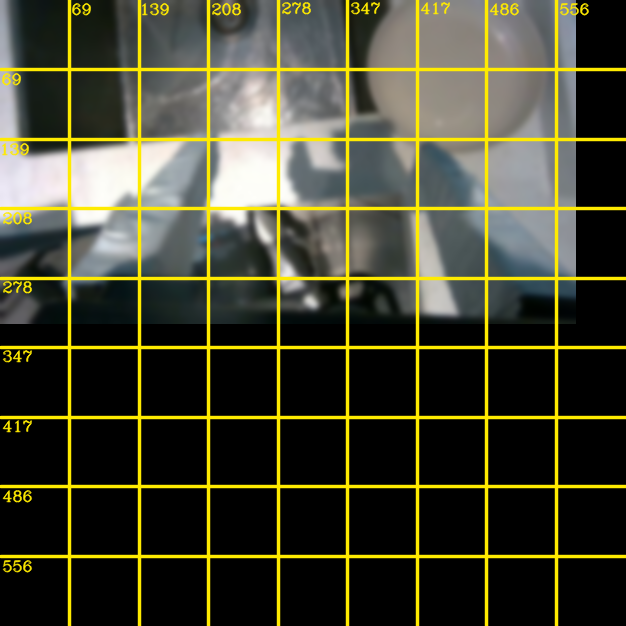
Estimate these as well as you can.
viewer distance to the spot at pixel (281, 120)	57.5 centimetres
